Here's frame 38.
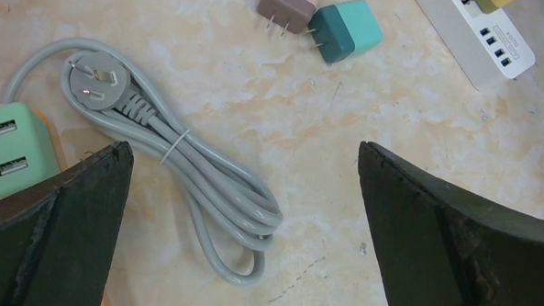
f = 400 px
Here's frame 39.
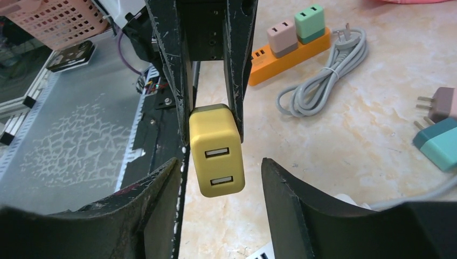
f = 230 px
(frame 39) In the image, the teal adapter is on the right.
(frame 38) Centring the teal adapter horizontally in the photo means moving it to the right.
